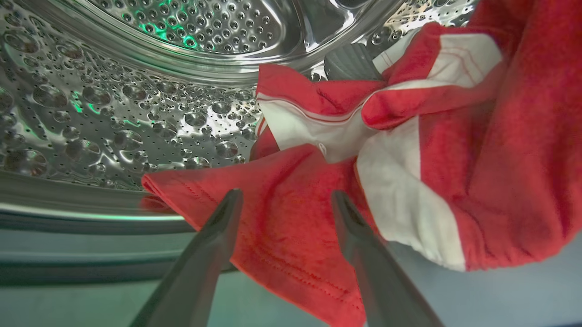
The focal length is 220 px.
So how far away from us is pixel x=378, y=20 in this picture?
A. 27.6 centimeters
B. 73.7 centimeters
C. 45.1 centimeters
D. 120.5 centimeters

A.

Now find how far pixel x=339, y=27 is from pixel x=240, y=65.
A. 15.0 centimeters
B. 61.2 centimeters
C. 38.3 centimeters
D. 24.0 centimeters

A.

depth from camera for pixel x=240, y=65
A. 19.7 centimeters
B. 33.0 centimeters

B.

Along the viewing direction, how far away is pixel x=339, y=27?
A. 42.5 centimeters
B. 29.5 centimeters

B.

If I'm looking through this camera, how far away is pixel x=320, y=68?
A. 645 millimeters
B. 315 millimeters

B.

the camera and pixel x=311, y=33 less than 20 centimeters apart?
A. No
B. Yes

A.

